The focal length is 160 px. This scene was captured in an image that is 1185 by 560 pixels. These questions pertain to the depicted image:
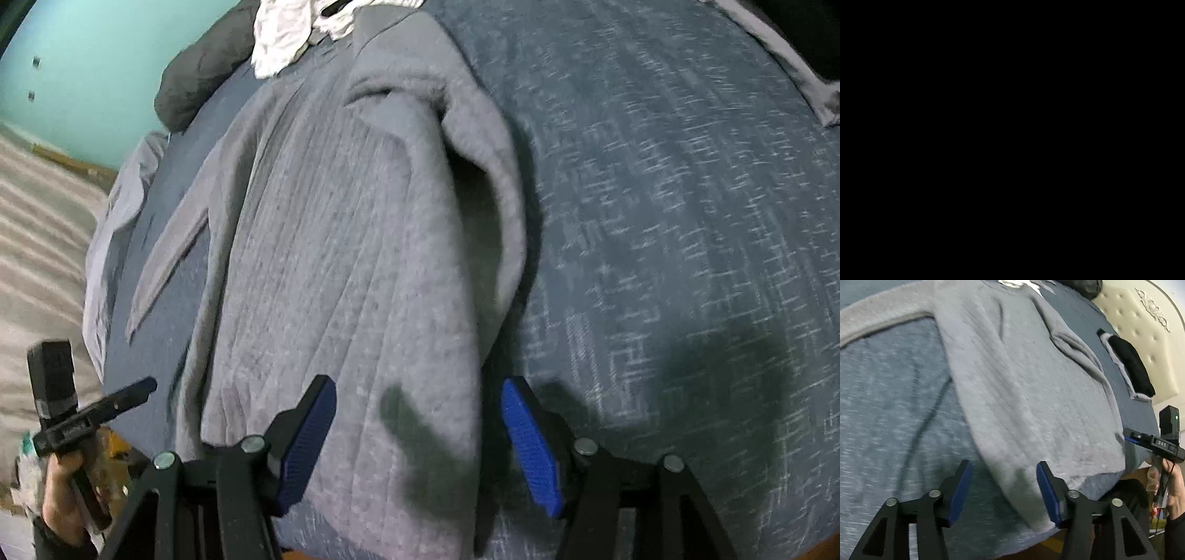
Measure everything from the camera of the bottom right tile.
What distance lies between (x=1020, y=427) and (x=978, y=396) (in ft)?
0.236

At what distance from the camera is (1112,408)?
1.187ft

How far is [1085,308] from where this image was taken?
27.53 inches

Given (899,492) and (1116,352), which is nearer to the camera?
(899,492)

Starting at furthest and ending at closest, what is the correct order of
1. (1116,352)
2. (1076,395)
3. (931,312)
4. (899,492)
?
(1116,352)
(1076,395)
(931,312)
(899,492)

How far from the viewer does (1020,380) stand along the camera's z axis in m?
0.254

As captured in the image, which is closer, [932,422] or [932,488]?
[932,488]

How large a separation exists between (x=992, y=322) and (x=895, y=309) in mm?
213

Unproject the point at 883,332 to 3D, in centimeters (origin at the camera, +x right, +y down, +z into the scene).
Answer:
(-22.2, -15.8, 17.2)

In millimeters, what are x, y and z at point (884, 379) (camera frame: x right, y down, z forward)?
(-179, -59, 161)

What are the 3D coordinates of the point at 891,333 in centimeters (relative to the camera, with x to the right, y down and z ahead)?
(-20.6, -15.6, 18.0)

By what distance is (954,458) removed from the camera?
17.1 cm

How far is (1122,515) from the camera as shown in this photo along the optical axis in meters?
0.055

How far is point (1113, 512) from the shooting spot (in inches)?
2.31

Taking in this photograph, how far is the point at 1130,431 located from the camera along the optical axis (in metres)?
0.309

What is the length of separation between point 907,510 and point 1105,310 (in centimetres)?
133.3

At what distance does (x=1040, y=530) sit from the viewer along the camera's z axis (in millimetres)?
176

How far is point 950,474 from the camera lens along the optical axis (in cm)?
16.3

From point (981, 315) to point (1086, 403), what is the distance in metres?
0.297

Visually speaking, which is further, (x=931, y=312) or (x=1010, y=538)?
(x=931, y=312)

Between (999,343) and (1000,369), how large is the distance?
6.1 cm

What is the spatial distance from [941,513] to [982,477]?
119mm

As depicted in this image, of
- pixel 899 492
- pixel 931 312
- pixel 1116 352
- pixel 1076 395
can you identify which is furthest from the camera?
pixel 1116 352
